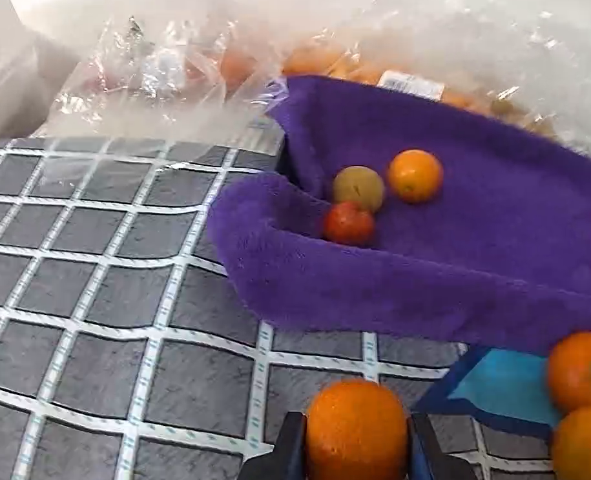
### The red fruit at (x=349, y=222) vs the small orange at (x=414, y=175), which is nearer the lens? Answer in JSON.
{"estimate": "red fruit"}

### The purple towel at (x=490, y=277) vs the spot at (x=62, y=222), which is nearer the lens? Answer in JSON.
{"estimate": "purple towel at (x=490, y=277)"}

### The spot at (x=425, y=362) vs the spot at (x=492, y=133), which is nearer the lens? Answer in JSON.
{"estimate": "spot at (x=425, y=362)"}

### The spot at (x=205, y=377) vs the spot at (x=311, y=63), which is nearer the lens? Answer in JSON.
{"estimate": "spot at (x=205, y=377)"}

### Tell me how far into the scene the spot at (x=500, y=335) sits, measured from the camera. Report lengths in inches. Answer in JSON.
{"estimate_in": 5.8}

